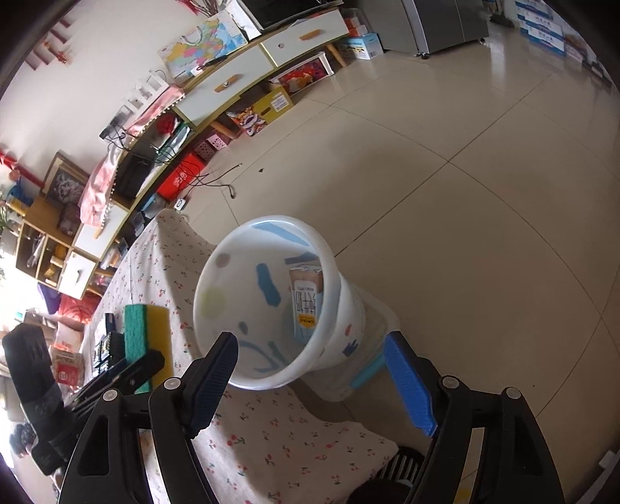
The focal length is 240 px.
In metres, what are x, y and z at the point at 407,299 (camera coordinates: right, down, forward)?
(0.199, 0.055, 0.465)

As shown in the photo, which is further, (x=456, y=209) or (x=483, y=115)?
(x=483, y=115)

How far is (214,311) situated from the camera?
0.950ft

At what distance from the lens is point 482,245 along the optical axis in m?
0.427

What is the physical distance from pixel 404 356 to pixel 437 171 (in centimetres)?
61.8

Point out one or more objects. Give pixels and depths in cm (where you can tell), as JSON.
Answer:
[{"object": "bin", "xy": [349, 310], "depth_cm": 27.1}, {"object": "milk carton", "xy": [306, 302]}]

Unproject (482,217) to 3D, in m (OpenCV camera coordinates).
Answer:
(0.400, -0.131, 0.444)

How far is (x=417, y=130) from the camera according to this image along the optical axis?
1.985 feet

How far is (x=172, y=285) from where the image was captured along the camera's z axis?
0.305m

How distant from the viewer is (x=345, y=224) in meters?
0.591

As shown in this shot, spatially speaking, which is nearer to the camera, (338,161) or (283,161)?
(338,161)

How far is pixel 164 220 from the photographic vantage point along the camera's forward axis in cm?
42.1

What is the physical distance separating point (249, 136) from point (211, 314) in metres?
1.028

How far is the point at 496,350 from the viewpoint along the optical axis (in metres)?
0.347

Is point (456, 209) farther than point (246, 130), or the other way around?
point (246, 130)

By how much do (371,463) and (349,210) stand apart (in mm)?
551

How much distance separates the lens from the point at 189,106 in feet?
2.521

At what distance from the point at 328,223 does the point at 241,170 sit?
53.3 cm
